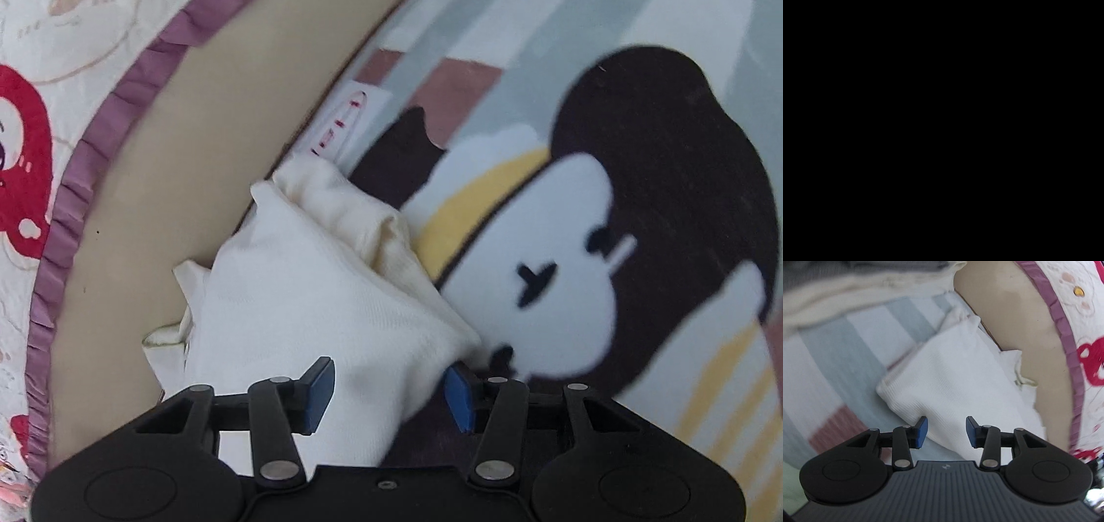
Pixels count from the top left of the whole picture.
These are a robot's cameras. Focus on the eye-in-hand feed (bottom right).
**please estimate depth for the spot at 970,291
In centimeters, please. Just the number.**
40.4

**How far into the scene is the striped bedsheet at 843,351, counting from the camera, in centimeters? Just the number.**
12.6

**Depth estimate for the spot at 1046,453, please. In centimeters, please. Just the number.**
6.0

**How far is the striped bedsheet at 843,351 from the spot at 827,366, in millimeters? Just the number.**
25

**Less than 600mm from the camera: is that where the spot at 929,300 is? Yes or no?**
Yes

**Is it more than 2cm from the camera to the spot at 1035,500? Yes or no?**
Yes

